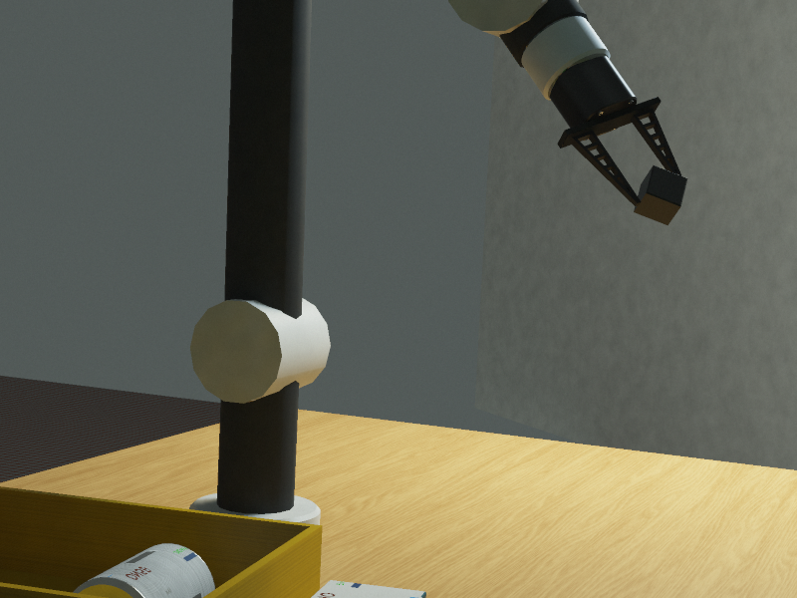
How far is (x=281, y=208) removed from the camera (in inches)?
53.05

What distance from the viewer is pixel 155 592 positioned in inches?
39.33

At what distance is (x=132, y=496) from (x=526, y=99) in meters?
4.578

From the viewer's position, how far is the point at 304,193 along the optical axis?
1374 mm

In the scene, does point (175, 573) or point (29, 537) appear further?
point (29, 537)

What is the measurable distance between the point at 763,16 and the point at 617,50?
81.6cm

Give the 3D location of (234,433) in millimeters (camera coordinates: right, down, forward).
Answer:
(-159, 130, 1366)

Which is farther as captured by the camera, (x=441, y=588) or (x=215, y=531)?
(x=441, y=588)

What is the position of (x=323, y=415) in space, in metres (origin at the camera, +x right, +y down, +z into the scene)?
(-0.115, 0.177, 2.155)

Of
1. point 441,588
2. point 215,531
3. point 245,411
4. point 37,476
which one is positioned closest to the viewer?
point 215,531

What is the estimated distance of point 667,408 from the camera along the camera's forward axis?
507.4 centimetres

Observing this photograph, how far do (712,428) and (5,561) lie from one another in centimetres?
388.0

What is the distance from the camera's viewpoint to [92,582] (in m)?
0.991

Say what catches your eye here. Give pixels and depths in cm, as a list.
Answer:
- block (661, 194): 121.2 cm

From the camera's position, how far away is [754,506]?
1666 mm

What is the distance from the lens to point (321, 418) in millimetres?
2127

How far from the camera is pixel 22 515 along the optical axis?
1244mm

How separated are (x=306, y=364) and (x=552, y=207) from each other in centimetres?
445.6
